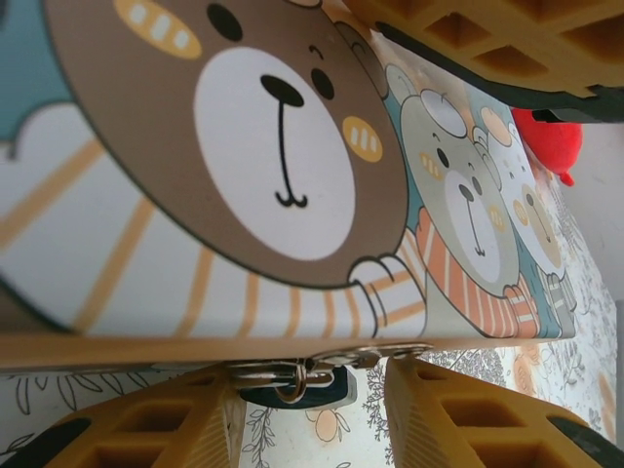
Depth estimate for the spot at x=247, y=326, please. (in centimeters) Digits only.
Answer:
3.6
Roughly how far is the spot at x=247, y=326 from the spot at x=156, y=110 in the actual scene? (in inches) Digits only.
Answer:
0.9
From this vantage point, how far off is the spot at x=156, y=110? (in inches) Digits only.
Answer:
1.4
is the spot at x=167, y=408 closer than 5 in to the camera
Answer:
Yes
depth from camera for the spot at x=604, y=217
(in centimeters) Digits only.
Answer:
61.1
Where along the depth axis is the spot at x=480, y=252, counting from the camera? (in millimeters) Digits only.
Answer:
70
